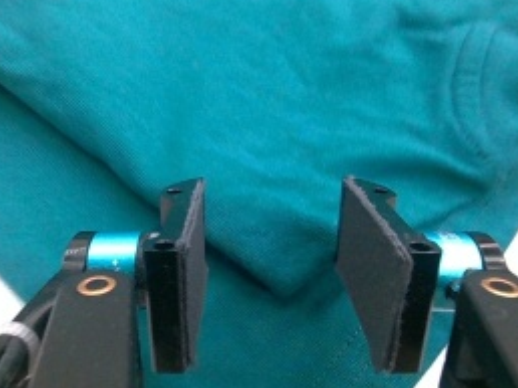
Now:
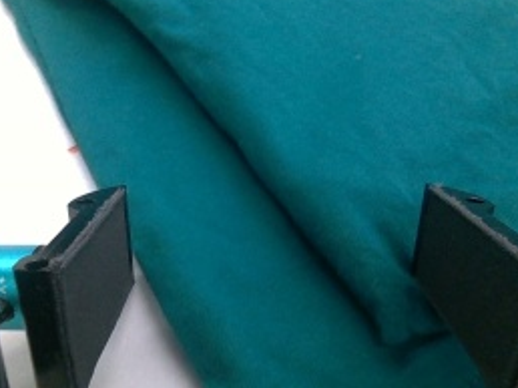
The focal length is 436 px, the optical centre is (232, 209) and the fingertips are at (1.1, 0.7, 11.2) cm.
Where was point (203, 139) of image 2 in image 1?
[78, 182]
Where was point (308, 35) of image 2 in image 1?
[145, 48]
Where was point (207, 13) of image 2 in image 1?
[43, 40]
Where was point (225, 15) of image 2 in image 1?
[62, 39]
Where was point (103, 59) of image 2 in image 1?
out of view
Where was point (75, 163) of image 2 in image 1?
out of view
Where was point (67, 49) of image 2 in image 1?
out of view
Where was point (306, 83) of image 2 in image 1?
[155, 98]
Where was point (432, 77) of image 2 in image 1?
[261, 73]
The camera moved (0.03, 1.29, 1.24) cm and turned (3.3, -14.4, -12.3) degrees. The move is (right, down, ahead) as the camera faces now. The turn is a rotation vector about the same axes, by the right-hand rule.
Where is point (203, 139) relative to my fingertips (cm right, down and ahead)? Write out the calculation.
In image 1: (78, 182)
Lens distortion: small
Without the rotation = (78, 182) rotated by (-3.3, 14.4, 12.3) degrees = (199, 189)
Shift in y = 189 - 139 = 50 px
Pixels from centre = 189 - 209 = -20 px
Depth = (focal length · move down - pixels from centre · move ahead) / shift = (436 · 1.29 - (-20) · 1.24) / 50 = (562.44 - (-24.8)) / 50 = 587.24 / 50 = 11.7 cm
Right of the camera = (x - centre x) · depth / focal length = (203 - 232) · 11.7 / 436 = -0.8 cm
Down from the camera = (y - centre y) · depth / focal length = (139 - 209) · 11.7 / 436 = -1.9 cm
From the fingertips = (right, down, depth) - fingertips = (-0.8, -1.9, 11.7) - (1.1, 0.7, 11.2) = (-1.9, -2.6, 0.5) cm
Would closing now pinch that exact spot? no
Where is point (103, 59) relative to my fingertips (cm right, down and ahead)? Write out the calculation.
In image 1: out of view, so can't triangulate
Depth by eye ≈ 13.4 cm
Right of the camera = (x - centre x) · depth / focal length = (103 - 232) · 13.4 / 436 = -4.0 cm
Down from the camera = (y - centre y) · depth / focal length = (59 - 209) · 13.4 / 436 = -4.6 cm
From the fingertips = (right, down, depth) - fingertips = (-4.0, -4.6, 13.4) - (1.1, 0.7, 11.2) = (-5.1, -5.3, 2.2) cm
Would closing now pinch that exact spot? no
